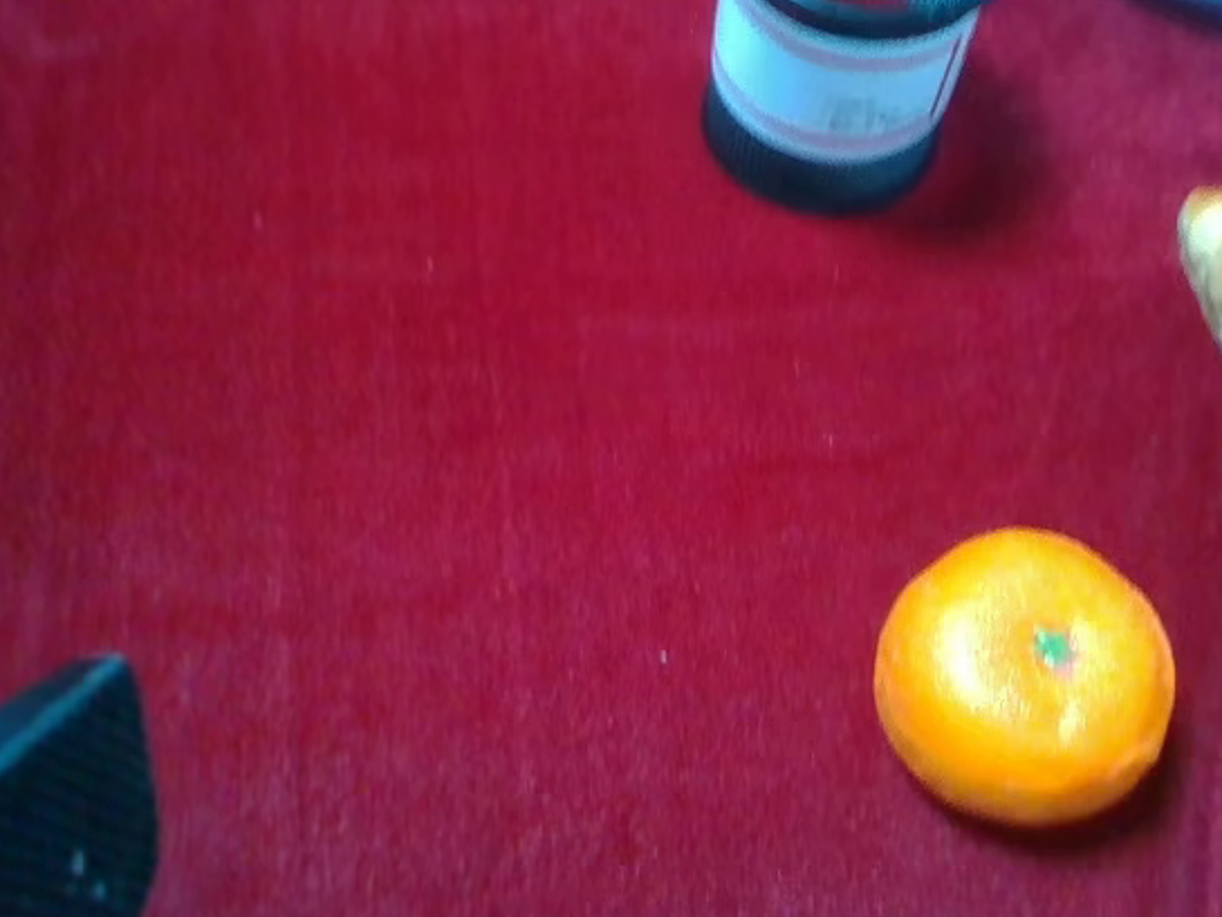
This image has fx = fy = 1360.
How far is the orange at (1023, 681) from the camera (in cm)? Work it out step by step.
Physical span: about 7.3 cm
Edge pixels: (922, 783), (1127, 579)
Span in the image = sqrt((1127 - 922)^2 + (783 - 579)^2) = 289 px
Depth = focal length * physical span / span in the image = 1360 * 7.3 / 289 = 34.4 cm
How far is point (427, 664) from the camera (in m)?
0.37
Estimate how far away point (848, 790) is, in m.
0.36
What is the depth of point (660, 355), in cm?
41.8
